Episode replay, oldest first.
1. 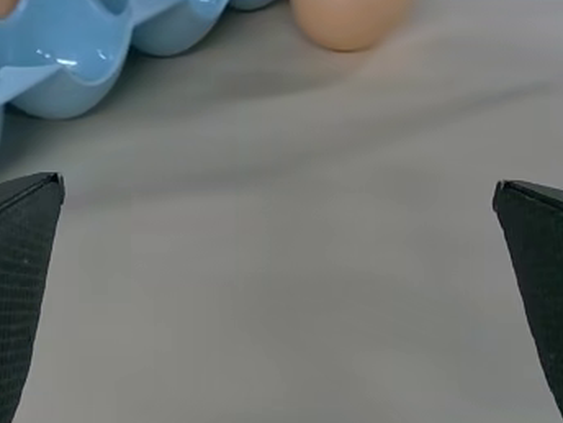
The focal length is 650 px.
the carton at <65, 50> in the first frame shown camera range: 204 mm
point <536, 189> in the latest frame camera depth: 100 mm
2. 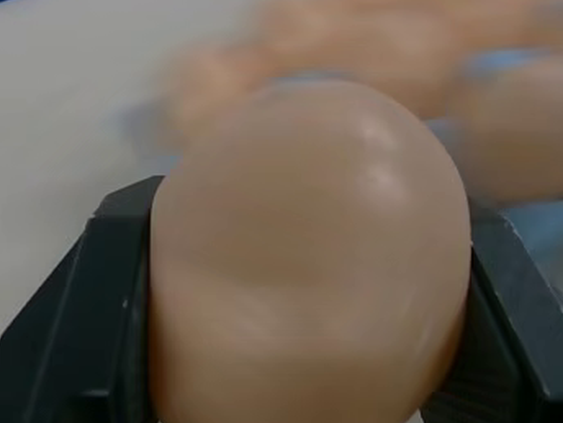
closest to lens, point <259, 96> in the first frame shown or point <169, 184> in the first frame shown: point <169, 184> in the first frame shown
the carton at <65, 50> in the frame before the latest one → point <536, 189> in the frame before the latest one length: 159 mm
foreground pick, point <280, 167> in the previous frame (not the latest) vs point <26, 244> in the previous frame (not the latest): point <26, 244> in the previous frame (not the latest)
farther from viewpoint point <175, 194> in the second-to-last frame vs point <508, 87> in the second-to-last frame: point <508, 87> in the second-to-last frame
